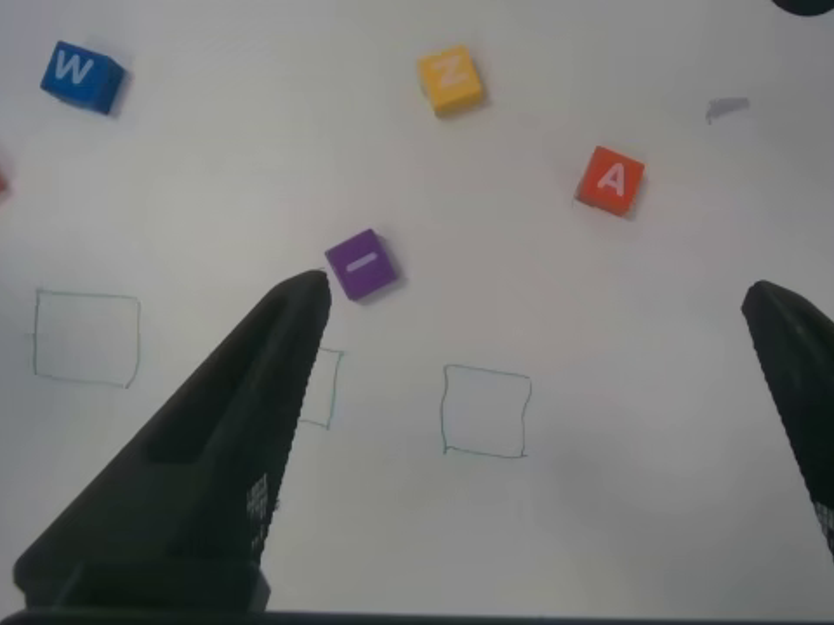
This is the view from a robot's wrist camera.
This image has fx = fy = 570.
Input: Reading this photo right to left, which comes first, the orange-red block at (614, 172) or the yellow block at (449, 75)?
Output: The orange-red block.
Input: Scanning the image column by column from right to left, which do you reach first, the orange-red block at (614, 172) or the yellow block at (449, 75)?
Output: The orange-red block.
